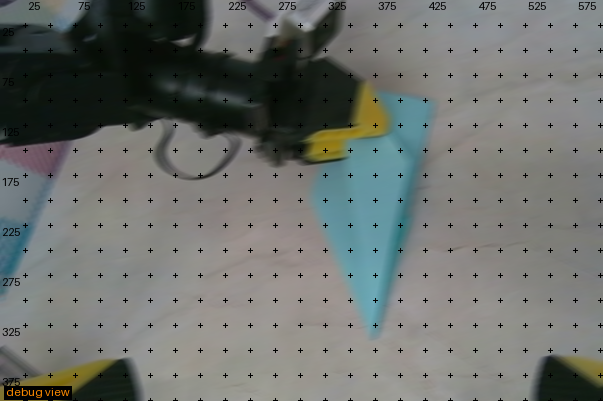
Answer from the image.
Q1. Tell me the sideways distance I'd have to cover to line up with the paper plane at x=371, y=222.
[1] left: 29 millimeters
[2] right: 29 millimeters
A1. 2

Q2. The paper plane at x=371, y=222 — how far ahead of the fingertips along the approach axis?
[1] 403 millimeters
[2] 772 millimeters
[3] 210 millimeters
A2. 3

